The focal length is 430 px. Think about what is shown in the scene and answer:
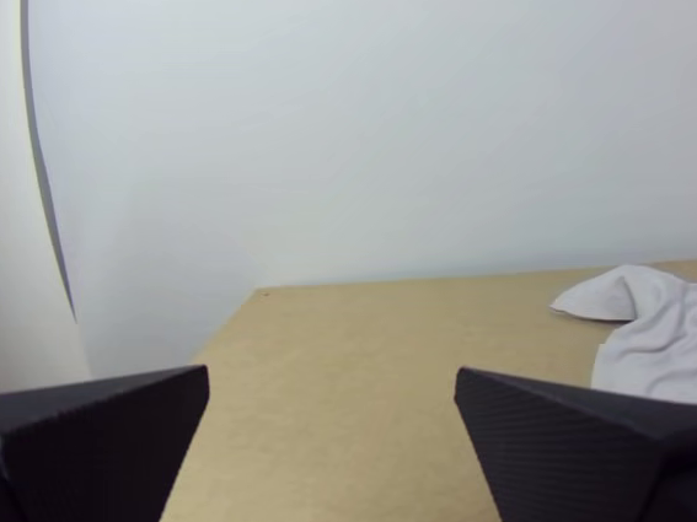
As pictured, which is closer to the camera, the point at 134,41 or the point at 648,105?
the point at 648,105

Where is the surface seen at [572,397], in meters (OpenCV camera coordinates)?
(0.040, 0.024, 0.065)

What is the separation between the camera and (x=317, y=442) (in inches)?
11.22

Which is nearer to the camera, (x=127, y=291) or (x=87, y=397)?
(x=87, y=397)

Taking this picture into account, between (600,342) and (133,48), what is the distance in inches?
28.19

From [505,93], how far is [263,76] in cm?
31.6

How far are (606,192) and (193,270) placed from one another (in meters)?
0.615

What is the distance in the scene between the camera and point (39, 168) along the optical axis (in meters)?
0.609

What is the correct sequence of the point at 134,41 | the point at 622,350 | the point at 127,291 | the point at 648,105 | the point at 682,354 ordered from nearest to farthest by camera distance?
the point at 682,354 → the point at 622,350 → the point at 648,105 → the point at 134,41 → the point at 127,291

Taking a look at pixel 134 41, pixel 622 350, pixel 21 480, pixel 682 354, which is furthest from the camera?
pixel 134 41

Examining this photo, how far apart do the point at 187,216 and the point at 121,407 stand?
57.3cm

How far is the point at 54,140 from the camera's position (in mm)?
588

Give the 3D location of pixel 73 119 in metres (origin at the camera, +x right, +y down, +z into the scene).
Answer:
(-0.456, -0.239, 0.572)

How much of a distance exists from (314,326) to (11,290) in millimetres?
738

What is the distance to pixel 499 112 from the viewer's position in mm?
499

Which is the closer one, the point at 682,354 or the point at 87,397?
the point at 87,397

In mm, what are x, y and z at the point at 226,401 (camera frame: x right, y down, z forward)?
(-106, 123, 347)

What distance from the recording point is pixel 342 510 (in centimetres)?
22.0

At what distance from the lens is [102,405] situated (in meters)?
0.057

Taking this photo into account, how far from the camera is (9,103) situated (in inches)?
23.12

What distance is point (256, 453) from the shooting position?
0.277m

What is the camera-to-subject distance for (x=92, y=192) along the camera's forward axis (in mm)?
605

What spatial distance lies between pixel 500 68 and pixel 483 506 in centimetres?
49.0
